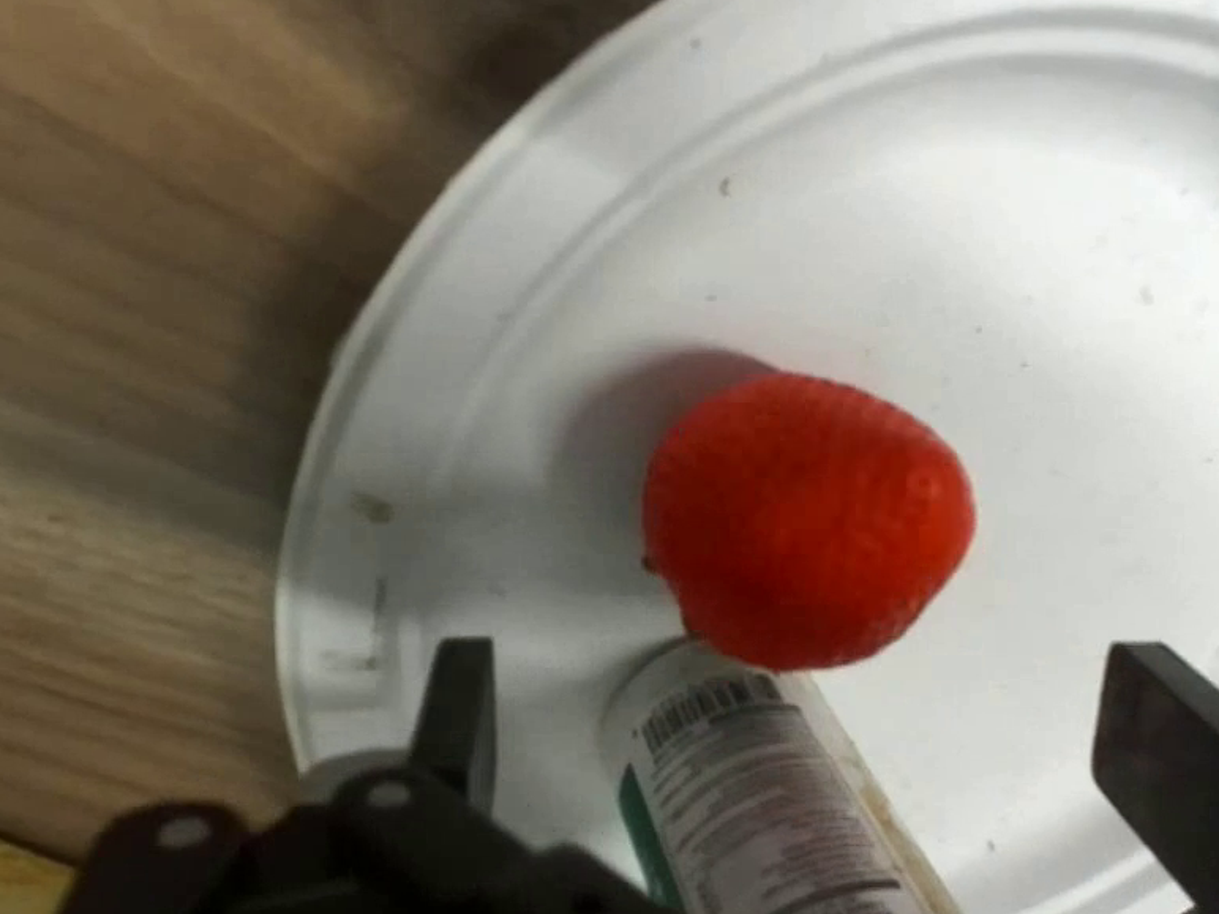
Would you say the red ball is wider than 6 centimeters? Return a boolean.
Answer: False
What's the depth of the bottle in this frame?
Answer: 17 centimeters.
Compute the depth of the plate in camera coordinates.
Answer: 18 centimeters.
